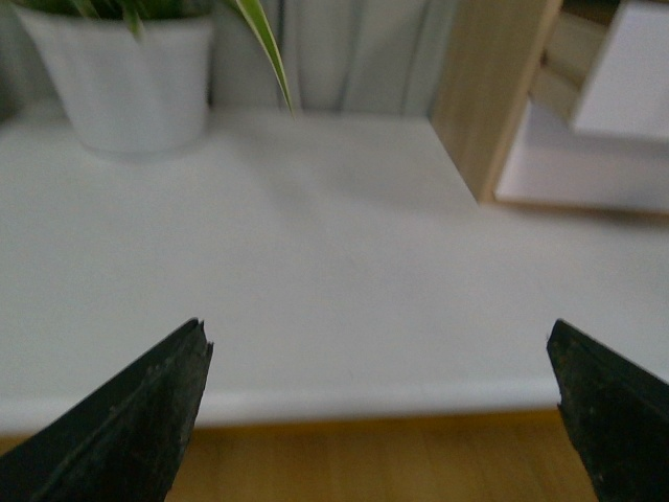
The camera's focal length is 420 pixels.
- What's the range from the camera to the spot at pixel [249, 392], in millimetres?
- 239 millimetres
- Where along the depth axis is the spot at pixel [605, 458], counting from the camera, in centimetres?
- 8.0 centimetres
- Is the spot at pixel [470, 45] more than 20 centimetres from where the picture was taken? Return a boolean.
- true
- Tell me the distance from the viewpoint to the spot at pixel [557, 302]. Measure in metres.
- 0.331 metres
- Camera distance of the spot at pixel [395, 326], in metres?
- 0.292 metres
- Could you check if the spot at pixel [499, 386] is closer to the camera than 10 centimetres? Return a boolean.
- false
